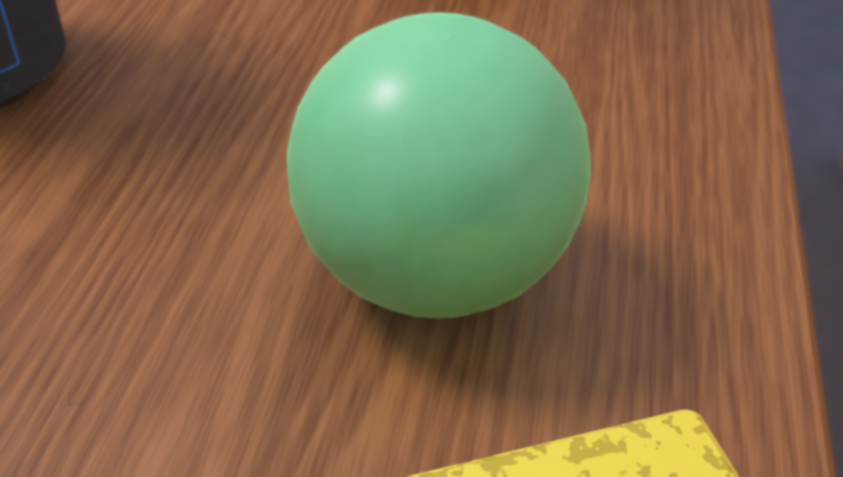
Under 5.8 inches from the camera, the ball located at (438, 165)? no
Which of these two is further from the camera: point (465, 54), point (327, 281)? point (327, 281)
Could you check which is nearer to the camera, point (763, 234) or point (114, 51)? point (763, 234)
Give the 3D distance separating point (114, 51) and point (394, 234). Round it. approx. 7 inches
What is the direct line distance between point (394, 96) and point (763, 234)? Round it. approx. 5 inches
